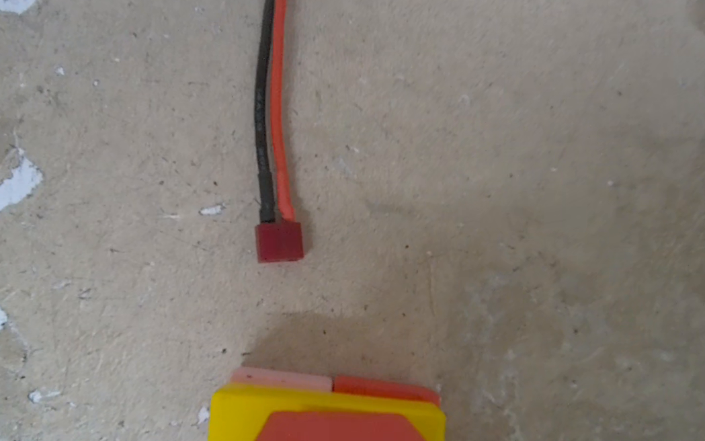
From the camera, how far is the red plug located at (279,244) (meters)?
Somewhere near 0.135 m.
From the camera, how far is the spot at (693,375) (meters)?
Somewhere near 0.142 m.
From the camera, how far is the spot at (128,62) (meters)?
Somewhere near 0.150 m.
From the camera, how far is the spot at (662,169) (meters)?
Somewhere near 0.153 m.
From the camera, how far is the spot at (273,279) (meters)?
Somewhere near 0.140 m.
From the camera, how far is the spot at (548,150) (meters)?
Somewhere near 0.152 m.
